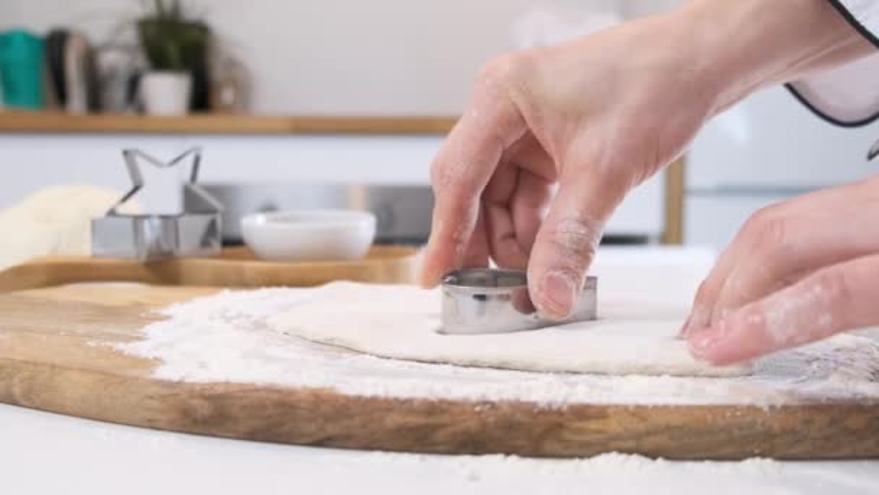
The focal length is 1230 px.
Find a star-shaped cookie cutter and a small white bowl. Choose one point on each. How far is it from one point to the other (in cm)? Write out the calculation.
Star-shaped cookie cutter: at (159, 226), depth ≈ 75.1 cm
Small white bowl: at (310, 235), depth ≈ 75.3 cm
Difference in the image plane ≈ 9.1 cm
Depth difference = 75.3 - 75.1 = 0.2 cm
Distance = √(difference in the image plane² + depth difference²) = √(9.1² + 0.2²) = 9.1 cm
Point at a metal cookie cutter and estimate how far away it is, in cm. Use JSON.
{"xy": [502, 303], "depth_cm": 55.3}
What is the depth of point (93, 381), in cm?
49.3
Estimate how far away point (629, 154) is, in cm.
55.4
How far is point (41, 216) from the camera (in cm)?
82.3
